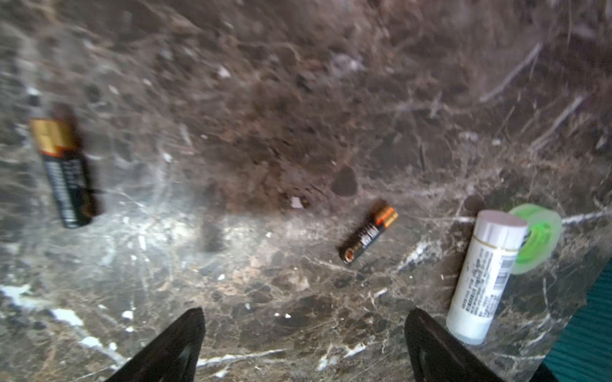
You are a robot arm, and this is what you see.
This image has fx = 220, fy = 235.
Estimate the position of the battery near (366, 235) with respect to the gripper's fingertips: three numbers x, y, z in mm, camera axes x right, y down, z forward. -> (39, -29, 35)
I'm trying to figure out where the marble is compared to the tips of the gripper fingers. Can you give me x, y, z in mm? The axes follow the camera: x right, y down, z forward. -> (76, -98, 26)
